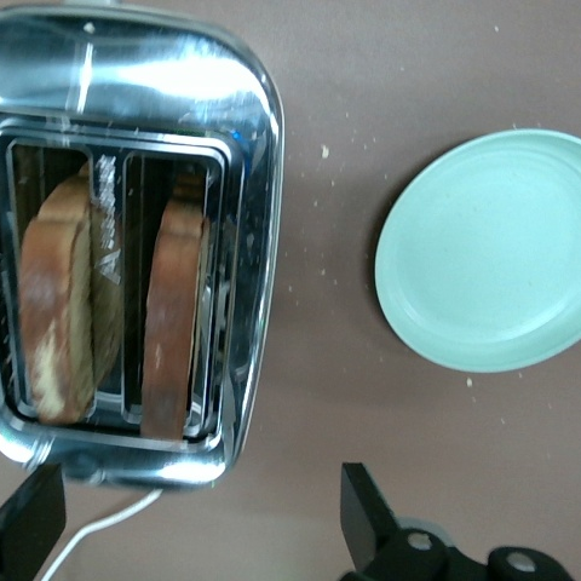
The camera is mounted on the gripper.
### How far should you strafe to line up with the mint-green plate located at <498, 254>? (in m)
Right 0.227 m

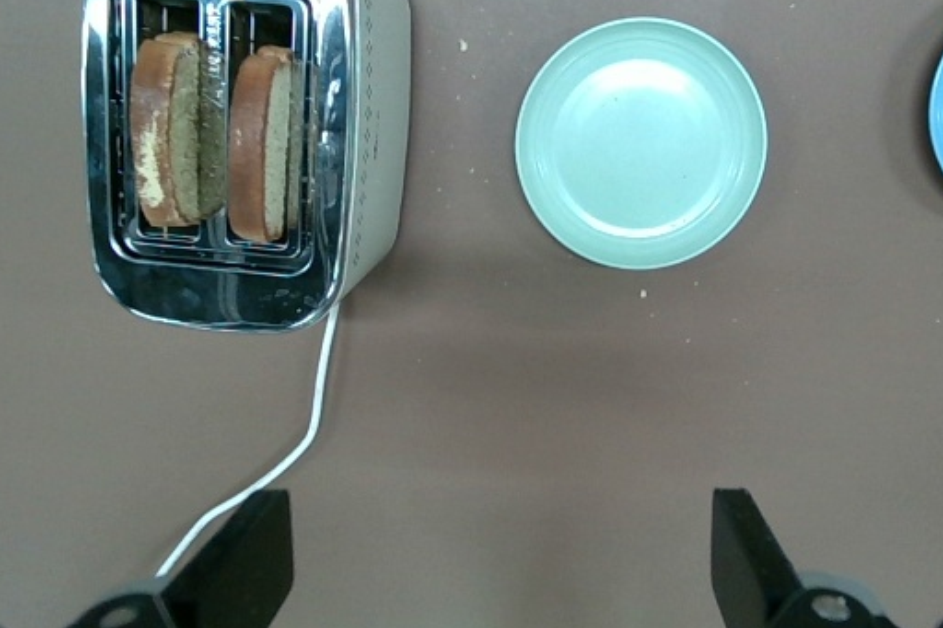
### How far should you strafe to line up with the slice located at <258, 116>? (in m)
Left 0.139 m

